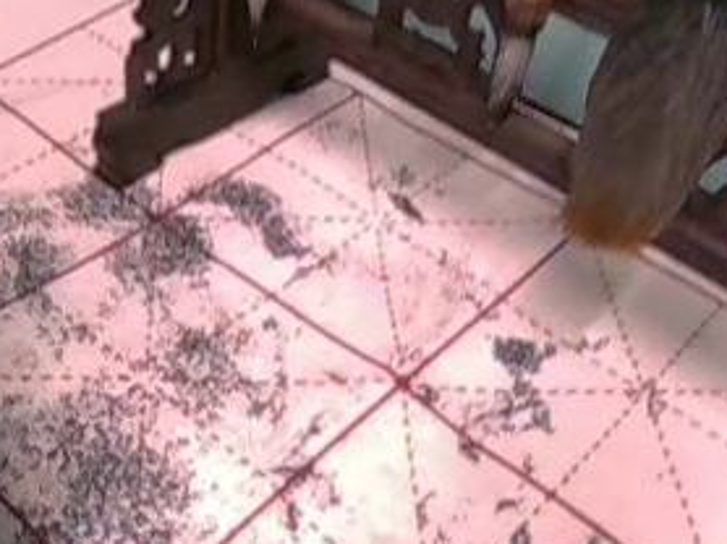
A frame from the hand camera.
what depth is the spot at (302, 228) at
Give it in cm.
32.9cm.
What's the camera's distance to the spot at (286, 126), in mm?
365mm.
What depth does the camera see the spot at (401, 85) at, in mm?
296mm.
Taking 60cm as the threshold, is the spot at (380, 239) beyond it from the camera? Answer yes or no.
No.
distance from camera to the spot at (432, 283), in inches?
12.5in.
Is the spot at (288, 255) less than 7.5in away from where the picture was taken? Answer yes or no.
No.
